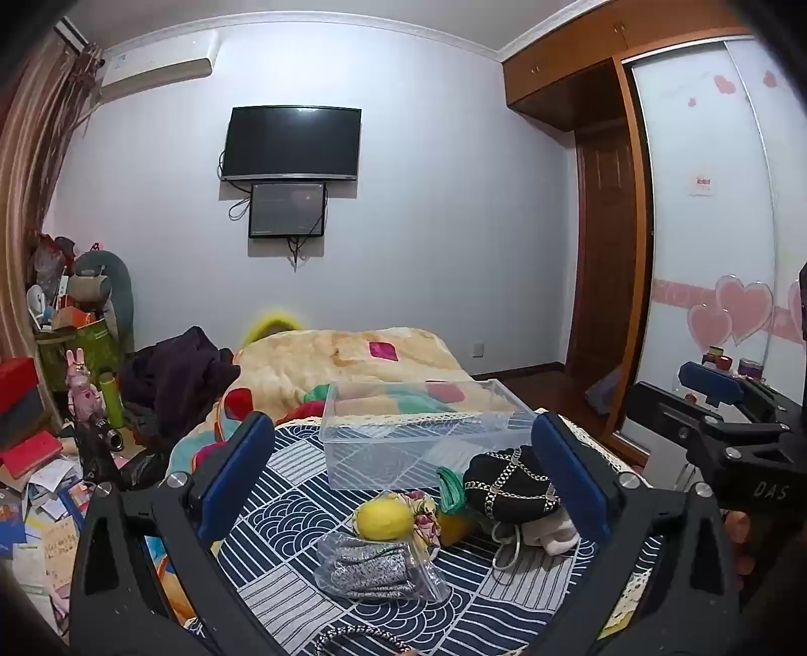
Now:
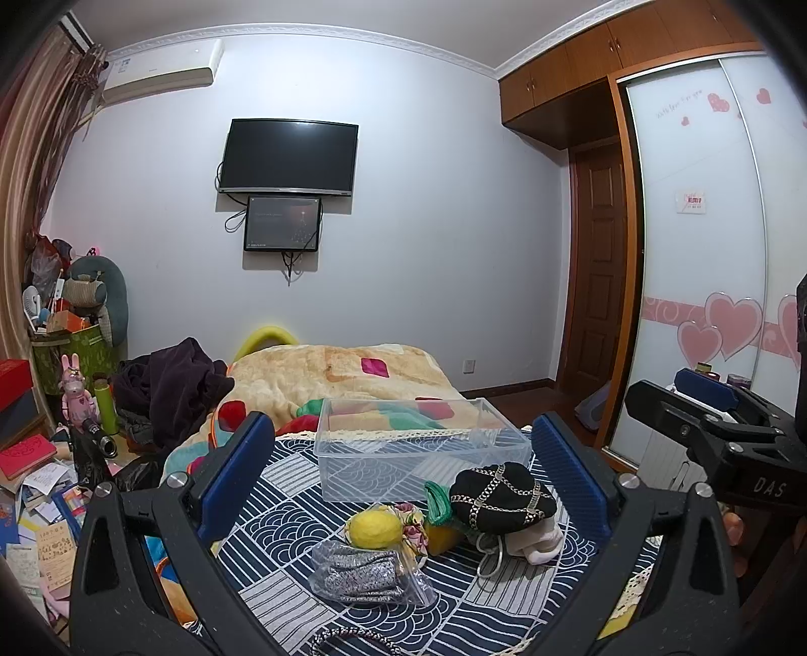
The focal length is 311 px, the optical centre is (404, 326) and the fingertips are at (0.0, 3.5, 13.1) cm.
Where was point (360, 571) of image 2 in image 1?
[368, 565]
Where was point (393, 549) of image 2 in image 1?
[403, 541]
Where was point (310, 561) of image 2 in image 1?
[316, 554]
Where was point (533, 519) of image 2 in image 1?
[552, 507]
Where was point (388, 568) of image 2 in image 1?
[398, 561]
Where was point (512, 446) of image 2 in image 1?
[526, 429]
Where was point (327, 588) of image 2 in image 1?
[334, 583]
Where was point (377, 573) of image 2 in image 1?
[386, 567]
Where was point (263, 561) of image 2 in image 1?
[266, 555]
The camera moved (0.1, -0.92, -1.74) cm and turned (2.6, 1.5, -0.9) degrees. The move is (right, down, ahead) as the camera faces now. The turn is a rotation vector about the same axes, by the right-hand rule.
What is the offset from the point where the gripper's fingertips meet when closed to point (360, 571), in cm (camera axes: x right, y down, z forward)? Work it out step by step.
Same point in image 1: (368, 565)
Lens distortion: too large to triangulate
Depth ≈ 19.2 cm
Right of the camera ≈ -3.6 cm
Down from the camera ≈ 19.8 cm
Offset = (right, down, depth) - fingertips = (-3.6, 19.8, 19.2) - (0.0, 3.5, 13.1) = (-3.6, 16.3, 6.1) cm
Would closing now pinch that exact spot? no
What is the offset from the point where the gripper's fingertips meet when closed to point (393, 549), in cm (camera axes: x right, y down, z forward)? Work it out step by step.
Same point in image 1: (403, 541)
Lens distortion: too large to triangulate
Depth ≈ 21.9 cm
Right of the camera ≈ -1.0 cm
Down from the camera ≈ 19.3 cm
Offset = (right, down, depth) - fingertips = (-1.0, 19.3, 21.9) - (0.0, 3.5, 13.1) = (-1.0, 15.8, 8.8) cm
Would closing now pinch that exact spot? no
